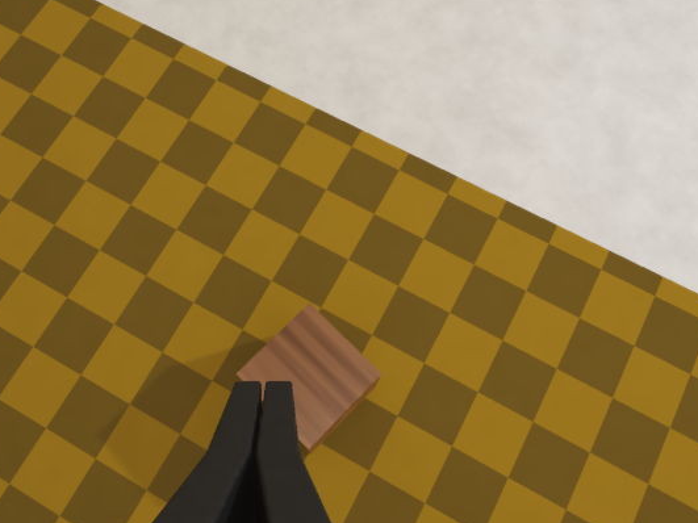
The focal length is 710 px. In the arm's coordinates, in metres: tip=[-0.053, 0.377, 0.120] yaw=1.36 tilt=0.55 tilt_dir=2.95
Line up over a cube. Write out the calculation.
Cube: pixel (314, 373)
Spot straight below the gripper: (285, 450)
Error right in the picture: about 0.010 m
Error up in the picture: about 0.021 m
Picture right, in the arm's axes = (cos(yaw), sin(yaw)) = (cos(1.36), sin(1.36)) = (0.209, 0.978)
Picture up, in the arm's axes = (-sin(yaw), cos(yaw)) = (-0.978, 0.209)
Move = error right * picture right + error up * picture up = 0.010 * (0.209, 0.978) + 0.021 * (-0.978, 0.209) = (-0.018, 0.014) m
Goal = tip + move = (-0.053, 0.377) + (-0.018, 0.014) = (-0.071, 0.391) m
Distance to move = sqrt((-0.018)^2 + 0.014^2) = 0.023 m
Lined up to begin with (within 0.02 m)? 0.023 >= 0.02, so no
